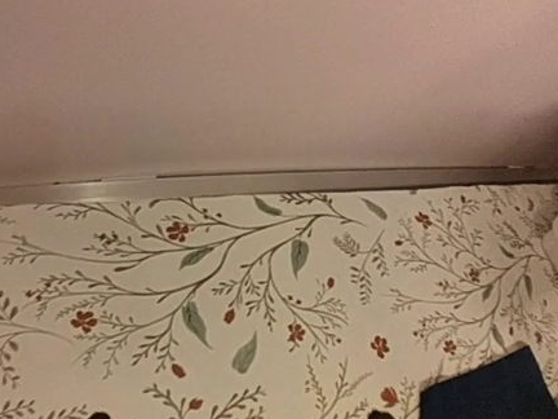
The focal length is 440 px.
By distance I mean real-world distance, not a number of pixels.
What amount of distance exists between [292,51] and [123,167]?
15.2 cm

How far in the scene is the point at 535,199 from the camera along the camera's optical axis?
53.1 centimetres

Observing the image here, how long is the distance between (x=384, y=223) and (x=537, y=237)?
25.0cm

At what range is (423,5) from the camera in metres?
0.268

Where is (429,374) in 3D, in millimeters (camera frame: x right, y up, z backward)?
(122, -130, -323)

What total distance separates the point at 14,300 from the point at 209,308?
0.420 feet

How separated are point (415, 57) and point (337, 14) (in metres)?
0.088

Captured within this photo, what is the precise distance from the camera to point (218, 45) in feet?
0.820

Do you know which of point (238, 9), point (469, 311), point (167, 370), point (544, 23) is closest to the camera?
point (238, 9)

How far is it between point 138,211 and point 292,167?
0.150 m

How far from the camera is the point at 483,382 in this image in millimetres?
336

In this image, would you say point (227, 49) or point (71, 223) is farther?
point (71, 223)

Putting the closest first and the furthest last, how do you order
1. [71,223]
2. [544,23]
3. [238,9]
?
[238,9], [71,223], [544,23]

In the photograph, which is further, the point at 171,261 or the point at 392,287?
the point at 392,287

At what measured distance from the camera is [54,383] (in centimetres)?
22.0

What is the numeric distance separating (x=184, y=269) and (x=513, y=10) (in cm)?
32.0

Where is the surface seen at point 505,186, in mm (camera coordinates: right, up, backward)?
(291, 29, -515)

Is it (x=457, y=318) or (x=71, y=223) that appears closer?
(x=71, y=223)

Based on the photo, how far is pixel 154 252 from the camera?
0.291m

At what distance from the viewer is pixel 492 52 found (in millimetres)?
332

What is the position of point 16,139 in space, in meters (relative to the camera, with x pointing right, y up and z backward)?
(-0.172, 0.047, -0.252)

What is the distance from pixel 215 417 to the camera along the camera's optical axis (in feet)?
0.812

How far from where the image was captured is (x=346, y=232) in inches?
14.44
